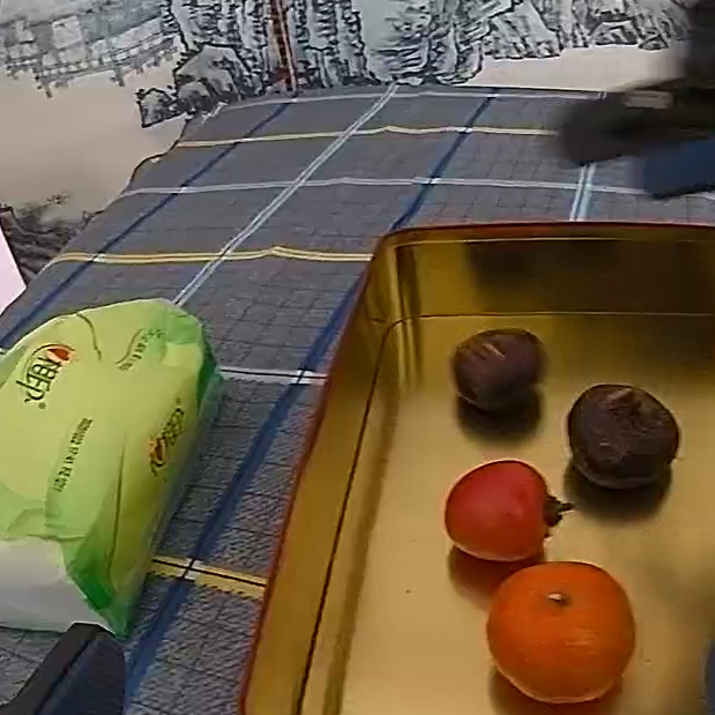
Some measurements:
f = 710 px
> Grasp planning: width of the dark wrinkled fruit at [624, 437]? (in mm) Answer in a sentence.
The dark wrinkled fruit at [624, 437] is roughly 39 mm across.
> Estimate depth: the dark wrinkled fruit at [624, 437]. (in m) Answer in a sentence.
The distance between the lens and the dark wrinkled fruit at [624, 437] is 0.235 m.
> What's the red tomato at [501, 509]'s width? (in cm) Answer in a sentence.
Measured across, the red tomato at [501, 509] comes to 3.3 cm.
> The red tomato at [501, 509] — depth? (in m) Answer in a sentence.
The estimated depth of the red tomato at [501, 509] from the camera is 0.214 m.
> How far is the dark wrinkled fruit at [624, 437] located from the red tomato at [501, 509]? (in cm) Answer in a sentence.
The dark wrinkled fruit at [624, 437] and the red tomato at [501, 509] sit about 5.4 cm from each other.
